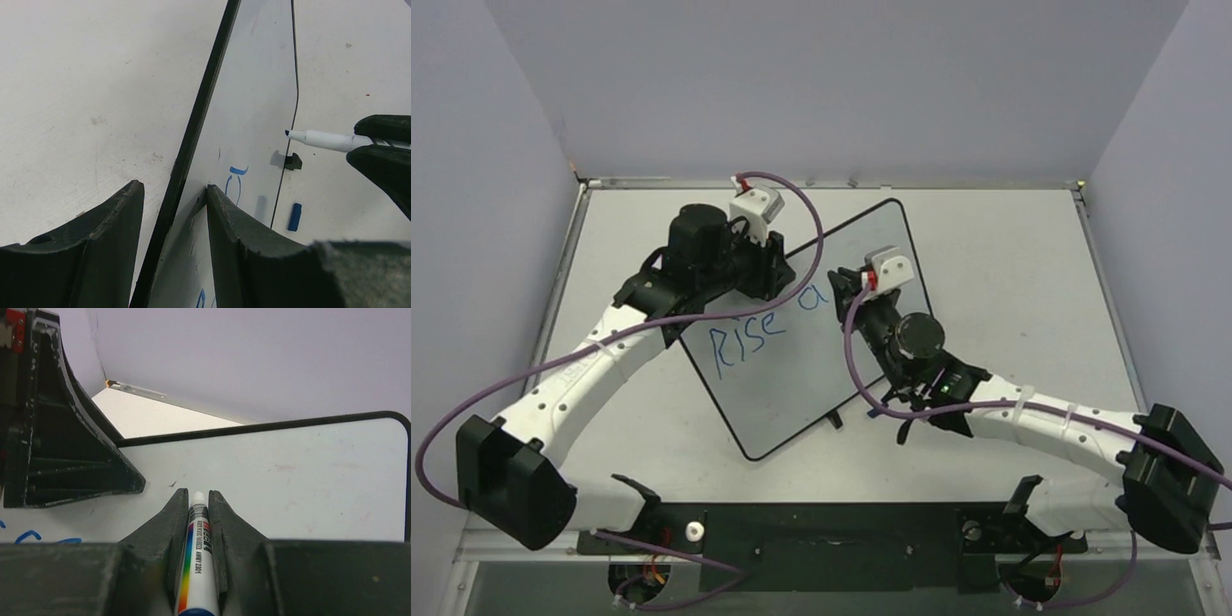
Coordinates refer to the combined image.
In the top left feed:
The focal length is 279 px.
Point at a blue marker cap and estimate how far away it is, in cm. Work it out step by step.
Location: (294, 217)
Edges: (292, 231), (298, 203)
Apparent size = √((298 − 292)² + (231 − 203)²) = 29 px
Actual size ≈ 4.1 cm
Depth = focal length × actual size / apparent size = 279 × 4.1 / 29 = 39.4 cm
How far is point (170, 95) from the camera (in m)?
0.42
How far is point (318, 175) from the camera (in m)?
0.43
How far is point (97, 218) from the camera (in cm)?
9.3
